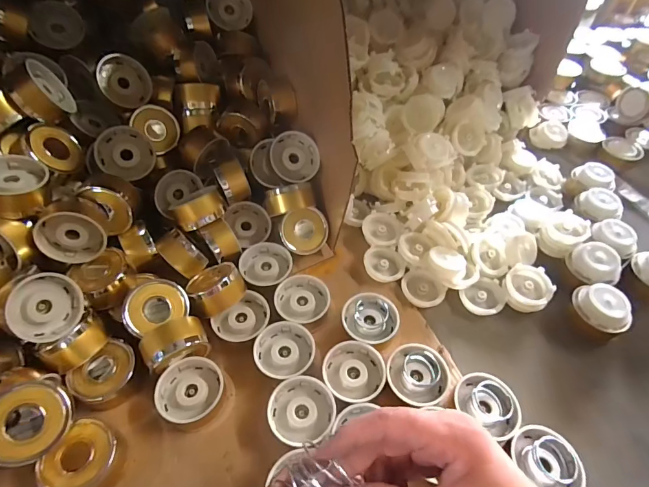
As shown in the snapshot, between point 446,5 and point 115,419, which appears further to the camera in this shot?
point 446,5

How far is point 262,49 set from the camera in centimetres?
60.2

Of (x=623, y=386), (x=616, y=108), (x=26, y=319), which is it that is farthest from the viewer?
(x=616, y=108)

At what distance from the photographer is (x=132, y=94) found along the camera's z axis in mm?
531

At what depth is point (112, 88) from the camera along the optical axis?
1.678ft

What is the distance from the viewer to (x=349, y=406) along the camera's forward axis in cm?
39.7

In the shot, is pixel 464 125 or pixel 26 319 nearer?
pixel 26 319

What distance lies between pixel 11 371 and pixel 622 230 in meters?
0.746

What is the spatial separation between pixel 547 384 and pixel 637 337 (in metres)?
0.145

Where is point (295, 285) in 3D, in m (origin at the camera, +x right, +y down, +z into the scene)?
(-0.037, 0.055, 0.504)

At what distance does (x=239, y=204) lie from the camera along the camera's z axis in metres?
0.539

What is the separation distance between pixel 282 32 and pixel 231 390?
0.468m

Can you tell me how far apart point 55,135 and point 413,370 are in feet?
1.645

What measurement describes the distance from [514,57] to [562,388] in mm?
498

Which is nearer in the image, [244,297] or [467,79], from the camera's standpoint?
[244,297]

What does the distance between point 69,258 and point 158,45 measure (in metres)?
0.311

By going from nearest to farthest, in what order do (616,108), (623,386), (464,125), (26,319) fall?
(26,319), (623,386), (464,125), (616,108)

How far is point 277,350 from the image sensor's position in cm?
44.1

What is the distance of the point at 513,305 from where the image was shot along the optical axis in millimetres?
508

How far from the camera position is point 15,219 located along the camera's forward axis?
0.423m

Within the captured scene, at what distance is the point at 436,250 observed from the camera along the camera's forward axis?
527 millimetres

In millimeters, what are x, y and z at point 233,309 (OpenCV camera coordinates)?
(-108, 79, 468)

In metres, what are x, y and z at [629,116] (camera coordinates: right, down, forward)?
(0.548, -0.229, 0.704)
